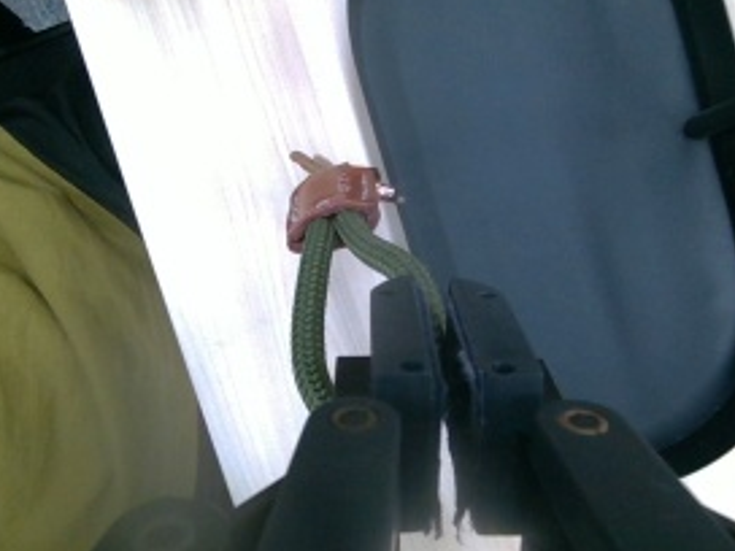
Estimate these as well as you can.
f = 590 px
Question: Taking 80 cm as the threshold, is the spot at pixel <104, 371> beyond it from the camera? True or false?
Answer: False.

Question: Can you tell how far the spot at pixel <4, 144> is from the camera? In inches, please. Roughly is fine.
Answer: About 15 in.

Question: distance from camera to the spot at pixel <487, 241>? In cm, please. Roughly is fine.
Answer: About 29 cm.

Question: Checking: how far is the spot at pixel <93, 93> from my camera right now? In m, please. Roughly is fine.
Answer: About 0.39 m.

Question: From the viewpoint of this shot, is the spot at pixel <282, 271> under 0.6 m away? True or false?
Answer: True.

